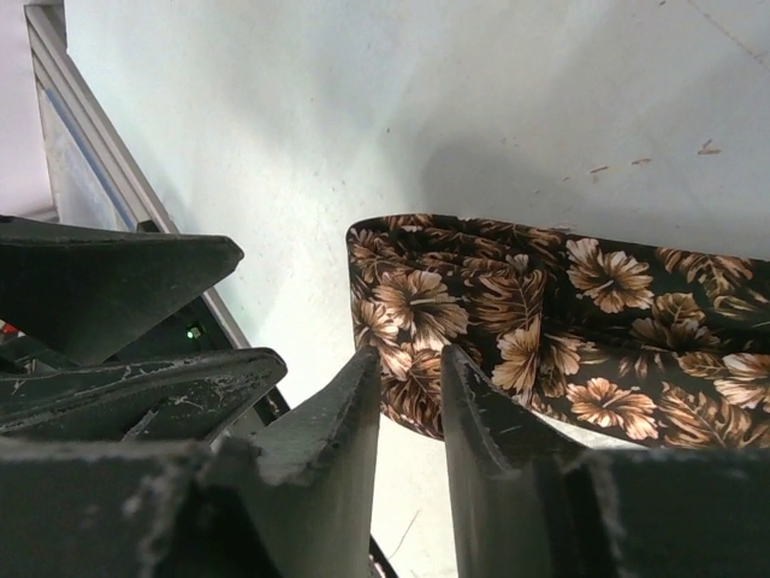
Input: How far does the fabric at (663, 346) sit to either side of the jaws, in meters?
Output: The left/right displacement of the fabric at (663, 346) relative to the tool tip is 0.069 meters to the right.
